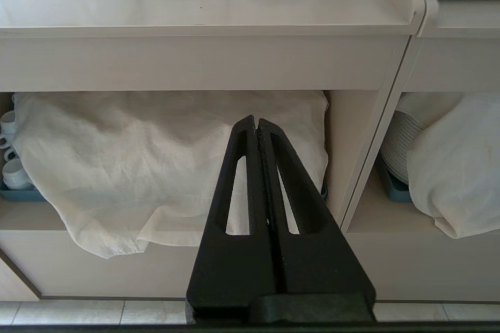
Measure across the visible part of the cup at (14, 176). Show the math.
Physical size ≈ 7.5 cm
Endpoints: (7, 161), (21, 189)
Apparent size = √((21 − 7)² + (189 − 161)²) = 31 px
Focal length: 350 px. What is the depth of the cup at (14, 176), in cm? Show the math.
Distance = focal length × physical size ÷ apparent size = 350 × 7.5 ÷ 31 = 84.7 cm
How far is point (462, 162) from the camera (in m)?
0.74
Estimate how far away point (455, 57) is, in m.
0.48
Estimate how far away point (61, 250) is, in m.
0.86
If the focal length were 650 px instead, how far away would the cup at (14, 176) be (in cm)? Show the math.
Distance = focal length × physical size ÷ apparent size = 650 × 7.5 ÷ 31 = 157.3 cm
